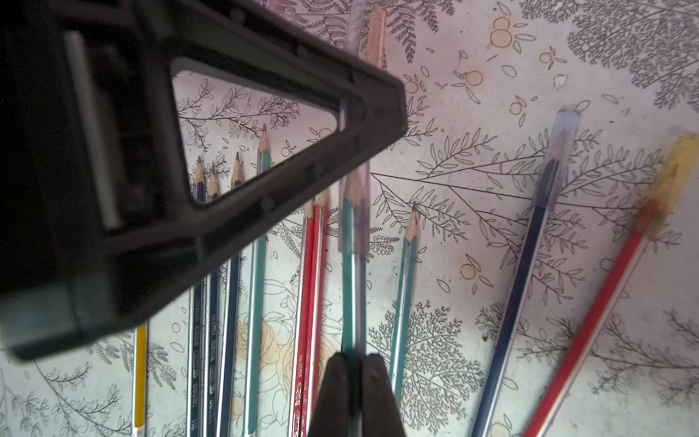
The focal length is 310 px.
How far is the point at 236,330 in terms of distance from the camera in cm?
19.5

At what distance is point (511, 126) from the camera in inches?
6.31

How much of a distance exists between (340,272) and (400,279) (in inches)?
1.34

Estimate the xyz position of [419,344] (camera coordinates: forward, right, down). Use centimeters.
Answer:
(16.7, 3.7, 6.1)

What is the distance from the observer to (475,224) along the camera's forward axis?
16.2 cm

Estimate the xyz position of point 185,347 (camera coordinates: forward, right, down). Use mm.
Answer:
(205, -105, 77)

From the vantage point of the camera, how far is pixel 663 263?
0.141 metres

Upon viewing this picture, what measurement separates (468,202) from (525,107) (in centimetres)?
5.5

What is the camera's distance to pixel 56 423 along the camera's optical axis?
0.229 m

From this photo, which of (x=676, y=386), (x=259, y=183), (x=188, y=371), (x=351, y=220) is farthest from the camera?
(x=188, y=371)

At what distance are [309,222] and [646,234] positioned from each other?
0.165 m

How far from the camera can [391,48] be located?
17.9 centimetres

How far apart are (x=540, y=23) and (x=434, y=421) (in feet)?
0.660

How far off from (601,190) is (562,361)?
7.9cm

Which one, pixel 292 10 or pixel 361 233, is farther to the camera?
pixel 292 10

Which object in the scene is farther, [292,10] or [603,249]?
[292,10]

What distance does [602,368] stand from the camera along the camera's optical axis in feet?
0.476

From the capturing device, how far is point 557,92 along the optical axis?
155 mm

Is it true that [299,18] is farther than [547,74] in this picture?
Yes

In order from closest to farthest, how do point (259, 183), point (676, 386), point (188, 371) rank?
point (259, 183) < point (676, 386) < point (188, 371)

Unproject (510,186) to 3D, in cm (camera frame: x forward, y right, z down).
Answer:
(15.9, 8.3, -1.6)

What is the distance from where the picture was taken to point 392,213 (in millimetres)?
174

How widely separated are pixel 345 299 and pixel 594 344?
130mm
